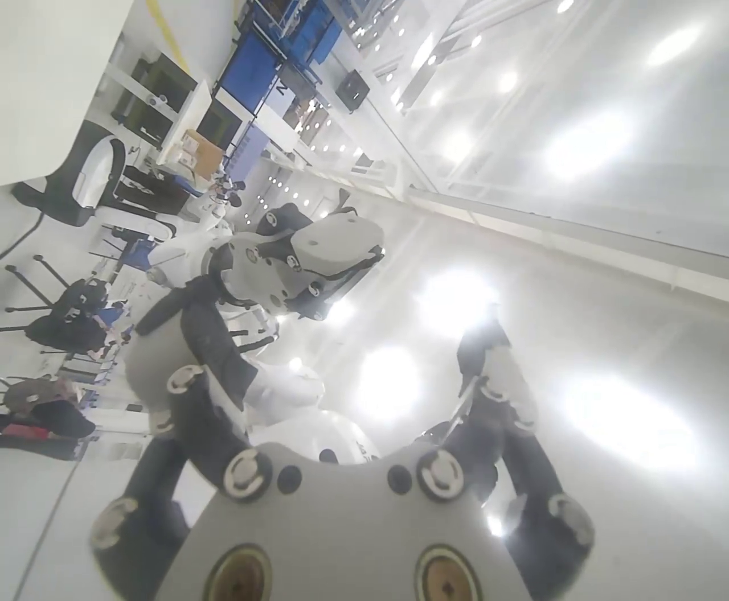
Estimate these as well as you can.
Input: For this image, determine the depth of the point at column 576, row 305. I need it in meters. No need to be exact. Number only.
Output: 3.5
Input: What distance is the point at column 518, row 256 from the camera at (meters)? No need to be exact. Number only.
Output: 4.1
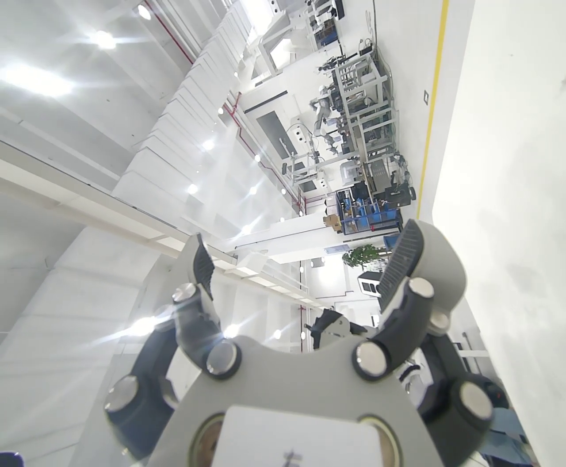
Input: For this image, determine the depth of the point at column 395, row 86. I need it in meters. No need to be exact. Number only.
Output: 3.1
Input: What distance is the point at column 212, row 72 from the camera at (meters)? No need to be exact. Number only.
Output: 5.2
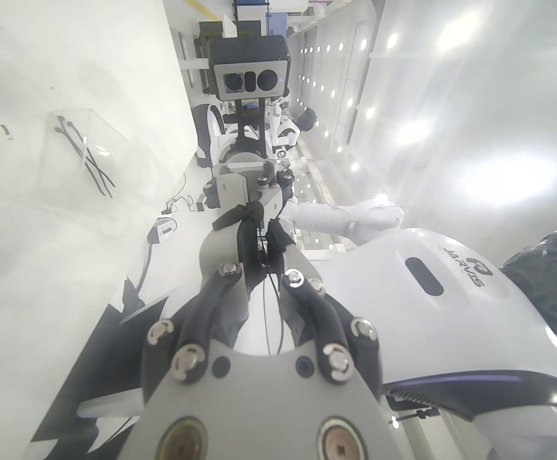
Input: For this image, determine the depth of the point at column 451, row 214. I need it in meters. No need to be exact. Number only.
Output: 3.5
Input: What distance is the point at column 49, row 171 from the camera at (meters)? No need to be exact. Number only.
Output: 0.2
